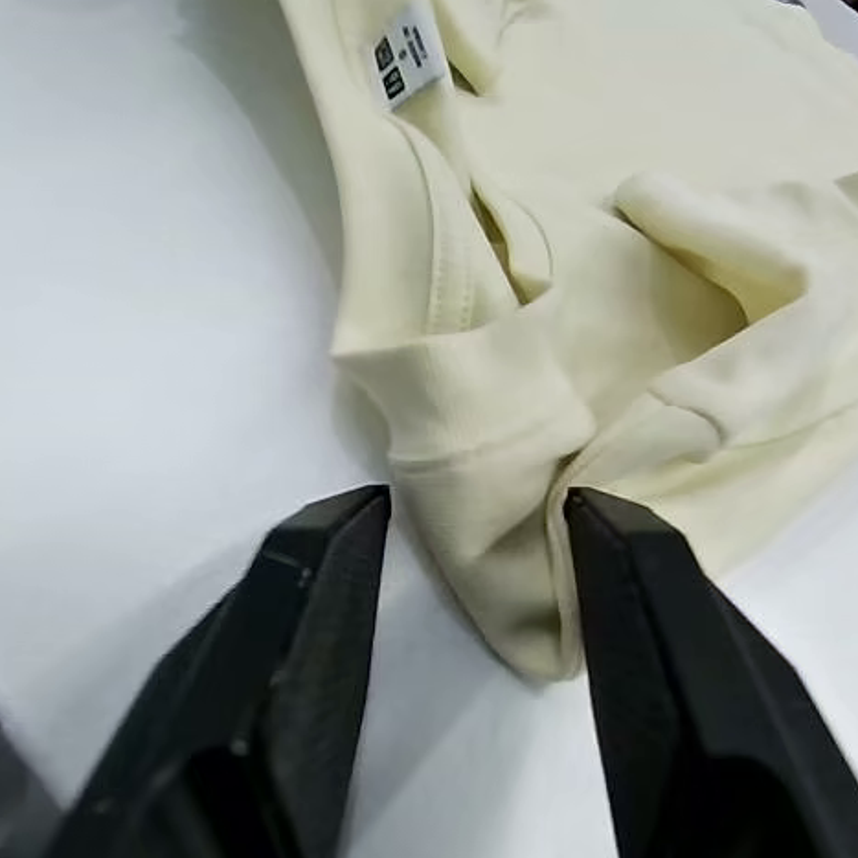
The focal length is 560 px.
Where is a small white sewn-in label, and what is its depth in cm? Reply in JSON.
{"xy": [408, 63], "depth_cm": 13.4}
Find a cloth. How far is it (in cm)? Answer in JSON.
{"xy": [662, 256], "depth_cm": 14.6}
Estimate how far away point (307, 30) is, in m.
0.127
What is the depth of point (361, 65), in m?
0.134
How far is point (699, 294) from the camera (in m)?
0.144
